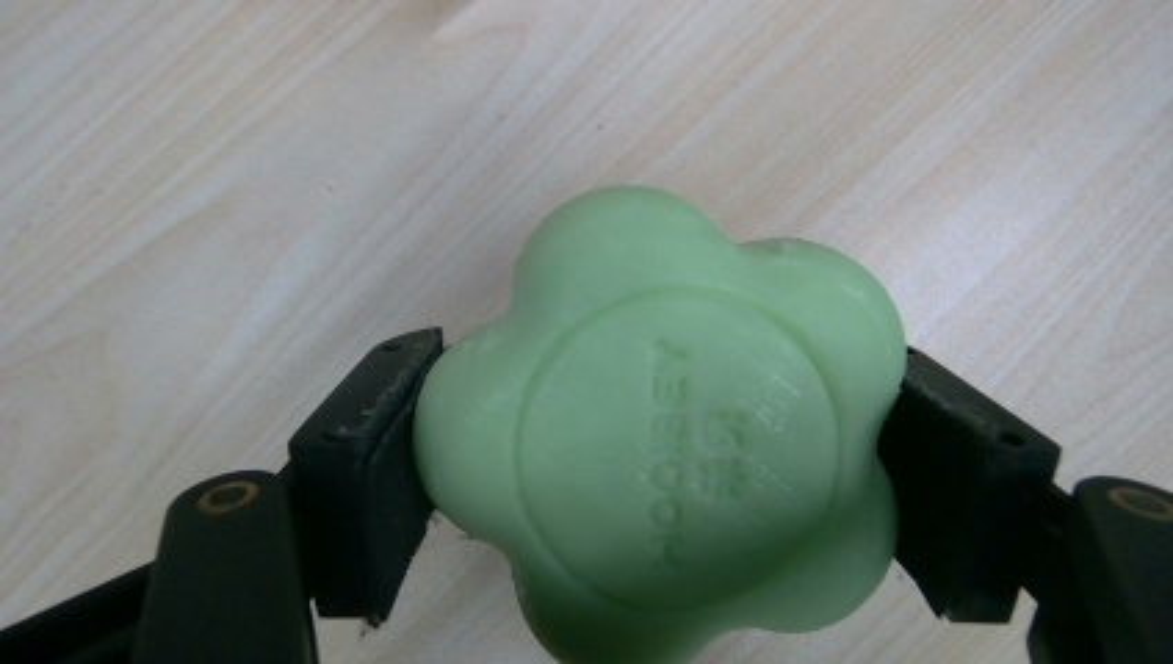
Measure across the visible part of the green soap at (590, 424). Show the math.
Real size ≈ 5.9 cm
Edges: (416, 424), (881, 424)
Size in pixels = 881 - 416 = 465 px
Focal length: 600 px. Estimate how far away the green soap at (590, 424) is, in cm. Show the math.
Distance = focal length · real size / size in pixels = 600 · 5.9 / 465 = 7.6 cm
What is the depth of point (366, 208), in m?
0.153
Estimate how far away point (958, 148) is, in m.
0.157
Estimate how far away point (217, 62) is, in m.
0.153
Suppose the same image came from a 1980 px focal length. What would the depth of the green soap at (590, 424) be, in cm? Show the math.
Distance = focal length · real size / size in pixels = 1980 · 5.9 / 465 = 25.1 cm
